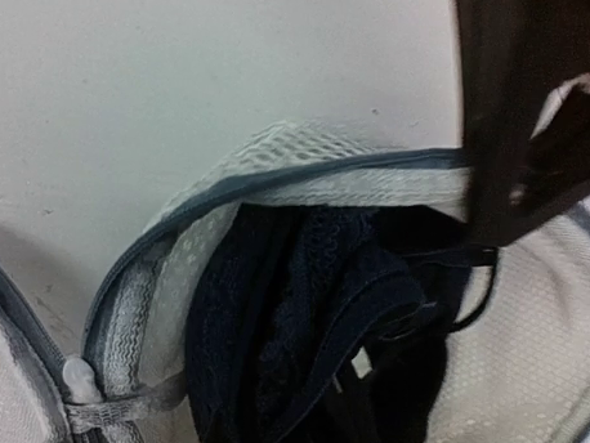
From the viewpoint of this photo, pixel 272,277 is 112 mm away.
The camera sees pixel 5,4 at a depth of 171 mm.
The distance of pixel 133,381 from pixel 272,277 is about 44 mm.
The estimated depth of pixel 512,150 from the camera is 87 mm.
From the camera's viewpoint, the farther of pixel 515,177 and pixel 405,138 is pixel 405,138.
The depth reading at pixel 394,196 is 105 mm.
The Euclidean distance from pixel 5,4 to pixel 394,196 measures 208 mm.
